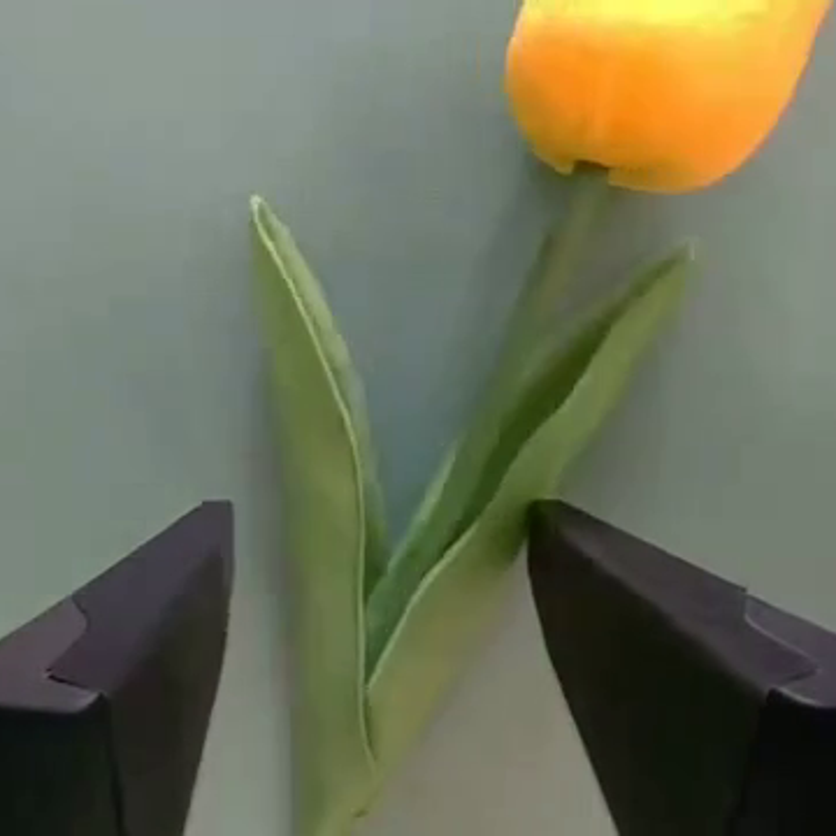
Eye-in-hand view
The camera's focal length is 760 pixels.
Q: Quick one: gripper-relative move to the yellow tulip, all three components? Round it. Answer in a sentence.
A: I'd say 3 cm to the right, 6 cm up and 0 cm back.
